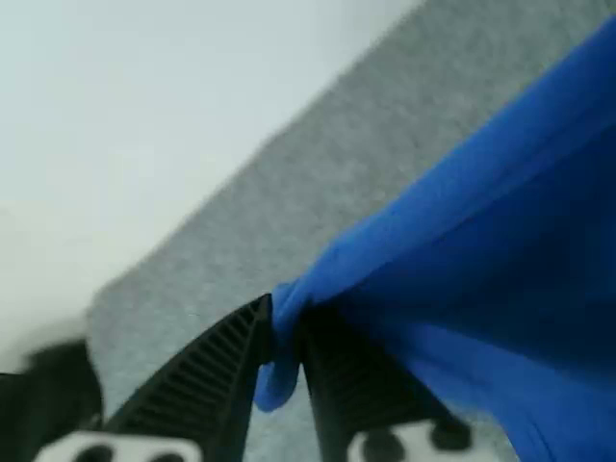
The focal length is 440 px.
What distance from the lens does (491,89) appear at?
0.355 meters

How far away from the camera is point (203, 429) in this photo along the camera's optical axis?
0.081 meters

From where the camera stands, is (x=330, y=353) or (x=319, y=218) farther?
(x=319, y=218)

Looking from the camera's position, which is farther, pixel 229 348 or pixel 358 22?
pixel 358 22

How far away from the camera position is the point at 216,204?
0.474 meters

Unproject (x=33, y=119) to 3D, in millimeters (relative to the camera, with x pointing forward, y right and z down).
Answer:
(412, -249, -100)

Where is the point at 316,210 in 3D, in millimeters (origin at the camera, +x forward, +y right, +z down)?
(413, 16, -16)

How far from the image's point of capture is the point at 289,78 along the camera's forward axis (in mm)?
434

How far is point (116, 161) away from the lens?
453 mm

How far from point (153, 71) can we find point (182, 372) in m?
0.371

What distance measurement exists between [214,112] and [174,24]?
0.087m

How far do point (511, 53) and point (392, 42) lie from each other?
0.104m

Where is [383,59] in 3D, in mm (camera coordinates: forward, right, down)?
(406, 78, -155)

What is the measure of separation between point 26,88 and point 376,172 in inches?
12.69

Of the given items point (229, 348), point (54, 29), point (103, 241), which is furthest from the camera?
point (103, 241)

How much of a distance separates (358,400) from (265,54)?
0.386 metres

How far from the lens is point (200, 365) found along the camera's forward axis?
100 millimetres

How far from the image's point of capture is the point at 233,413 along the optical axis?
90mm

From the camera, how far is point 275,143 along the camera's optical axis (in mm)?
453

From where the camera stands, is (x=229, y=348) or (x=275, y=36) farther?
(x=275, y=36)

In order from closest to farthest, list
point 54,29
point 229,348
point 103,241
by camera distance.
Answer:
point 229,348
point 54,29
point 103,241

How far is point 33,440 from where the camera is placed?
1.640 feet

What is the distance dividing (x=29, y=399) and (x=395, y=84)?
549 mm
